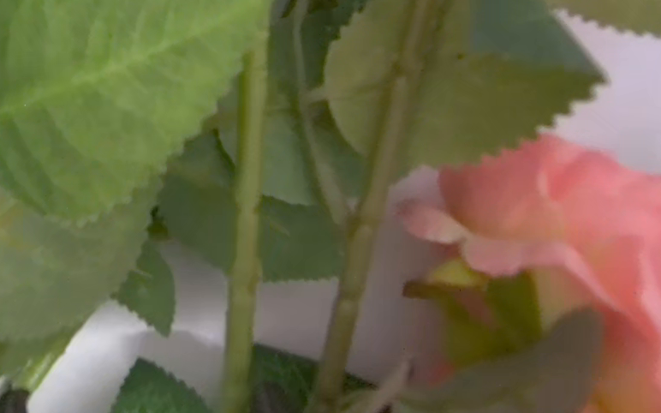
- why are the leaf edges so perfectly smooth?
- they're not, they're jagged
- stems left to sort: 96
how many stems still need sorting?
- there are 96 stems left to sort.
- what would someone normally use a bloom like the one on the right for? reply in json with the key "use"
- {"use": "decoration"}
- Estimate the distance that separates point (306, 128) and the salmon rose located at (648, 368). (Unit: m) Answer in a sentence.
- The direct distance between point (306, 128) and the salmon rose located at (648, 368) works out to 0.052 metres.
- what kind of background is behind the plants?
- a plain, pale whitish one
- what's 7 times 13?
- it's 91
